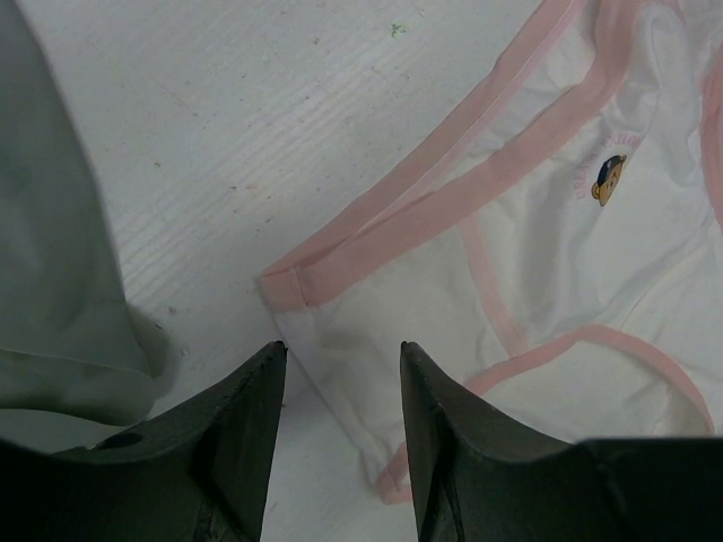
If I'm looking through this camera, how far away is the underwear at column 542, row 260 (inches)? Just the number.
7.8
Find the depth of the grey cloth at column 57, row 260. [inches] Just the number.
5.7
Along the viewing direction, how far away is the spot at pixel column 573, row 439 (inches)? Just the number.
8.5
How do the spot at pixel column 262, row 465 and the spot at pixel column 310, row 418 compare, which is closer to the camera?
spot at pixel column 262, row 465
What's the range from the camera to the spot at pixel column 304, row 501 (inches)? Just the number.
7.5
